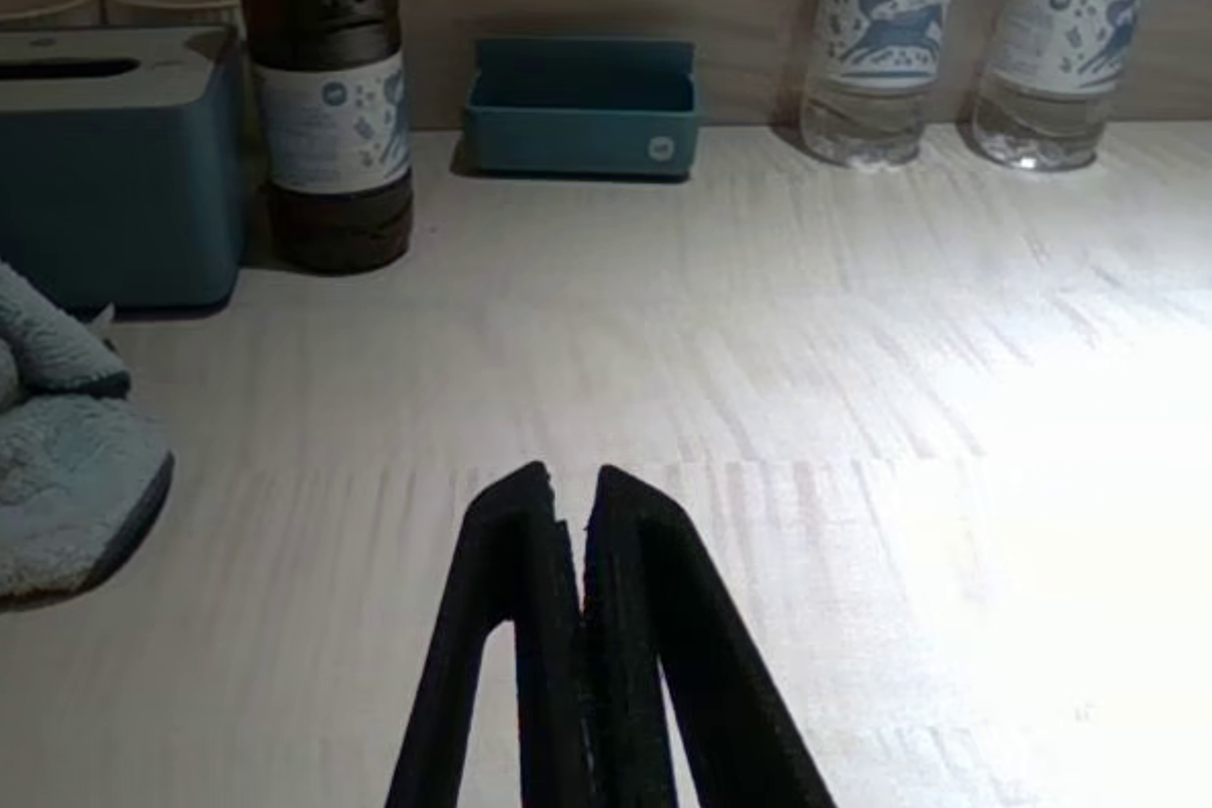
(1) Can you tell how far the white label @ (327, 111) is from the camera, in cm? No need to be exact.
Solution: 53 cm
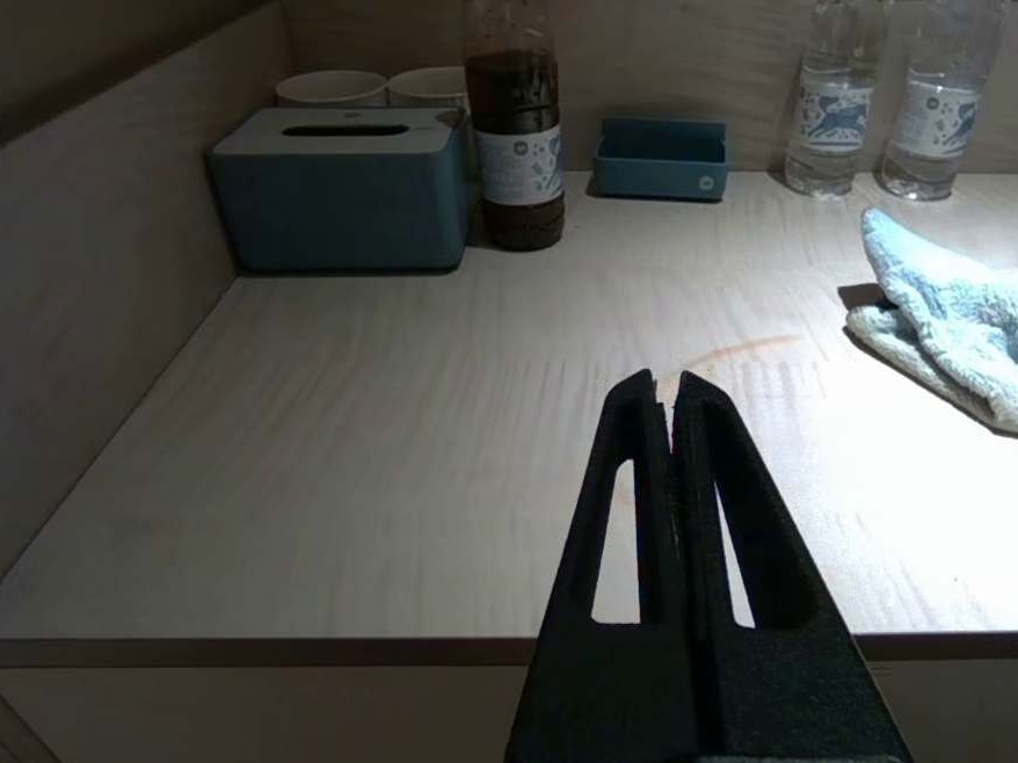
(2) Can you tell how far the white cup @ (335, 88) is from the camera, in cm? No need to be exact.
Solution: 61 cm
